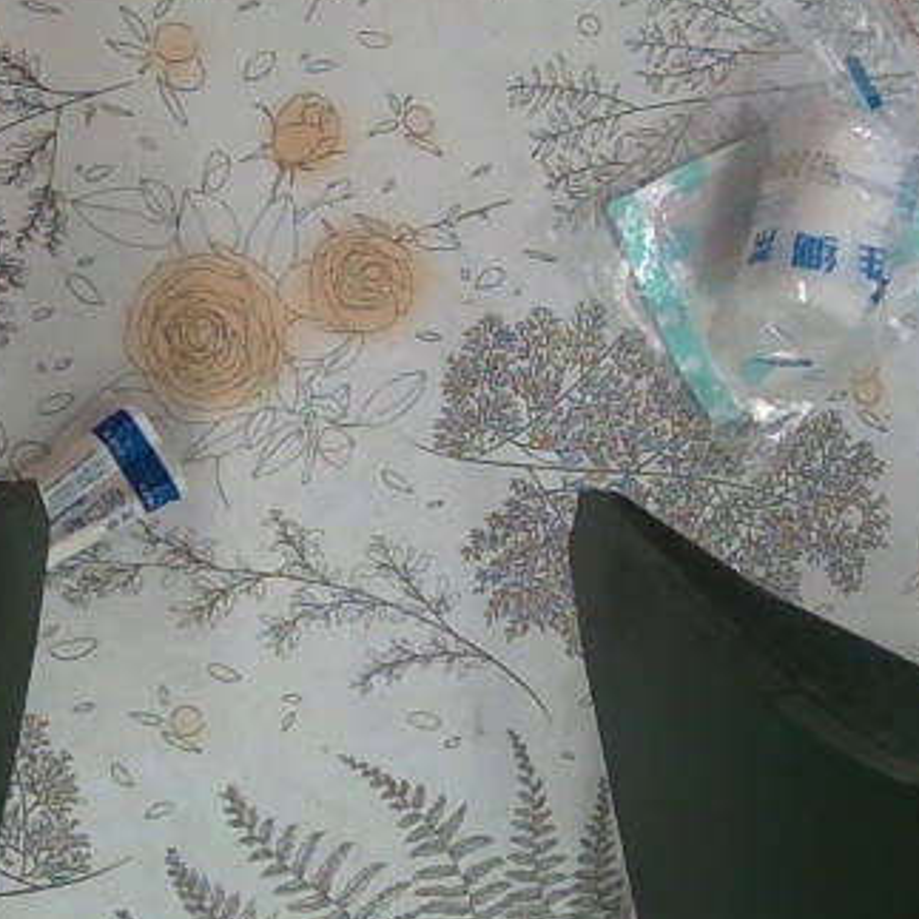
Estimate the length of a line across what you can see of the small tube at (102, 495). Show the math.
Physical size ~ 2.3 cm
Edges: (71, 439), (119, 527)
Size in the image = sqrt((119 - 71)**2 + (527 - 439)**2) = 100 px
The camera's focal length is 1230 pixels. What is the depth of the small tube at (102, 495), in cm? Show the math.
Depth = focal length * physical size / size in the image = 1230 * 2.3 / 100 = 28.3 cm
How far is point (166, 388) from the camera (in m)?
0.295
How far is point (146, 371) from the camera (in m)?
0.294
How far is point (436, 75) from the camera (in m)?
0.315
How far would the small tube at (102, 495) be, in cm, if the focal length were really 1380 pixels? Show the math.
Depth = focal length * physical size / size in the image = 1380 * 2.3 / 100 = 31.7 cm
